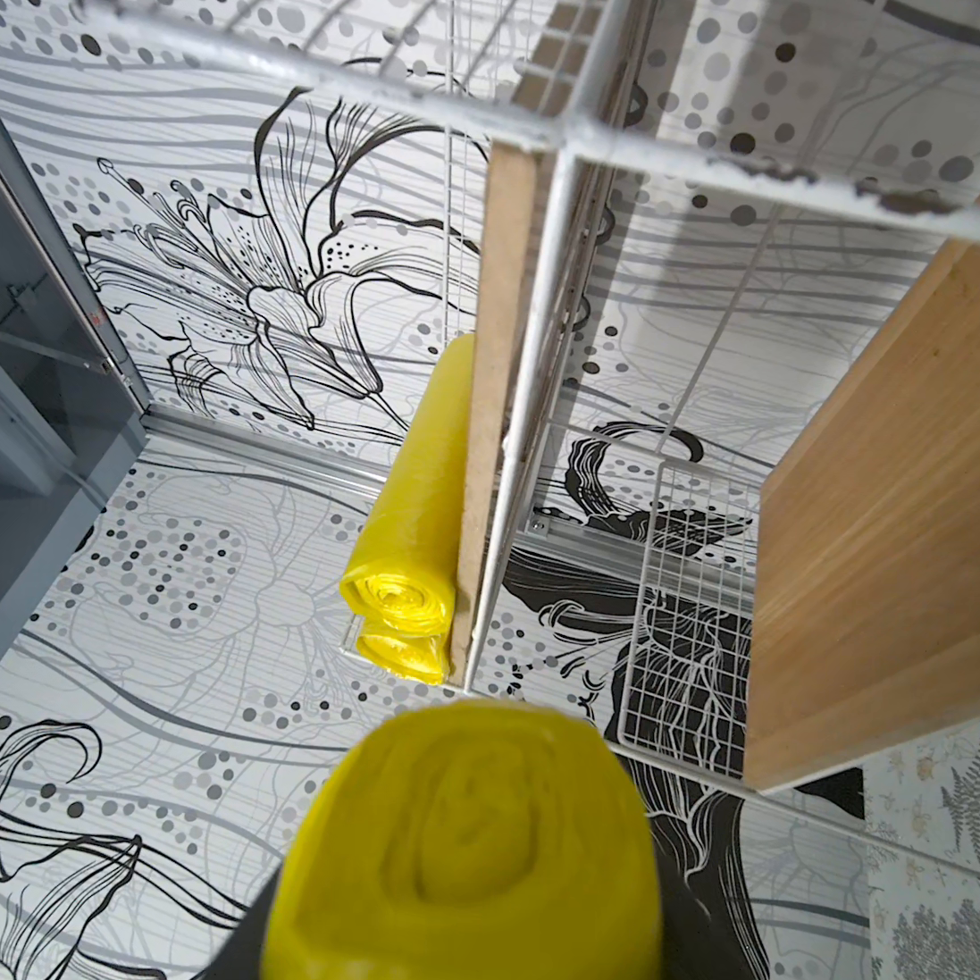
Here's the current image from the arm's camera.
How far is the yellow roll at pixel 389,958 displaced sideways from the gripper fingers? I need it in mm.
left 9 millimetres

Estimate the camera's range to the yellow roll at pixel 389,958. I need it in mm.
62 millimetres

